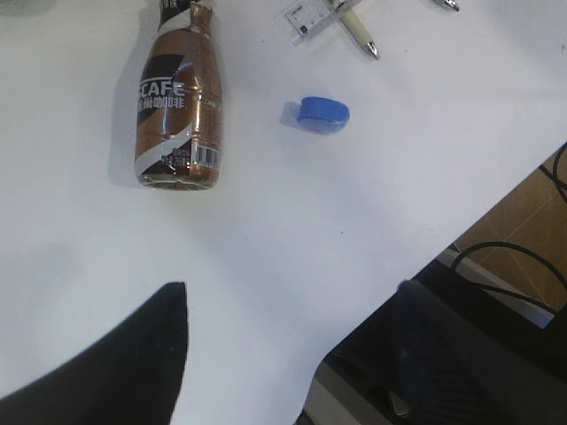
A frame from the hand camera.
* **distance camera to the point at column 458, row 360:** 8 centimetres
* **distance camera to the point at column 233, row 104:** 36 centimetres
* **distance camera to the point at column 306, row 156:** 37 centimetres
* **distance camera to the point at column 469, row 362:** 8 centimetres
* **distance camera to the point at column 50, row 320:** 32 centimetres
* **distance camera to the point at column 521, row 251:** 121 centimetres
* **d(the point at column 233, row 104, the point at column 469, row 362):** 31 centimetres
